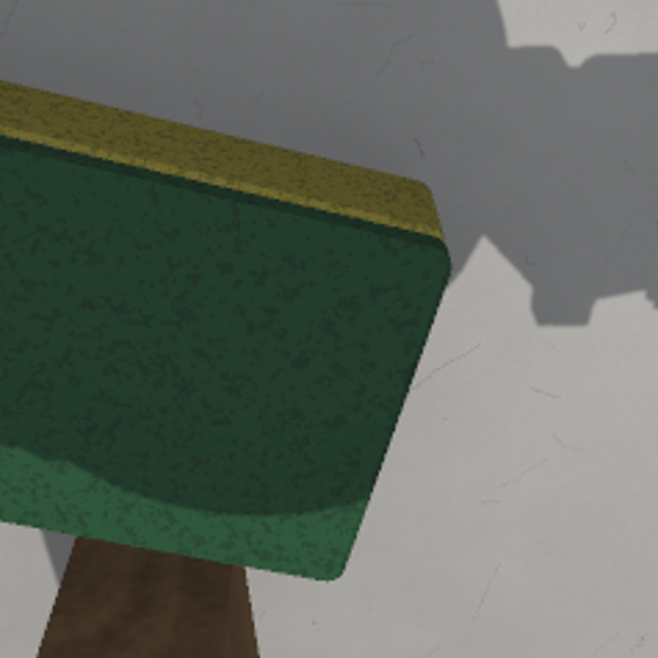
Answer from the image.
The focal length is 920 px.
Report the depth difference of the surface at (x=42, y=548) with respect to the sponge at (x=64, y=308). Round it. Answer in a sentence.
The depth of the surface at (x=42, y=548) minus the depth of the sponge at (x=64, y=308) comes out to 2 inches.
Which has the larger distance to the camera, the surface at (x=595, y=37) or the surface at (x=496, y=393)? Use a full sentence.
Given the surface at (x=595, y=37) and the surface at (x=496, y=393), the farther one from the lens is the surface at (x=496, y=393).
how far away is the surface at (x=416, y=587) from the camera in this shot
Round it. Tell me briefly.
The surface at (x=416, y=587) sits 7 inches from the camera.
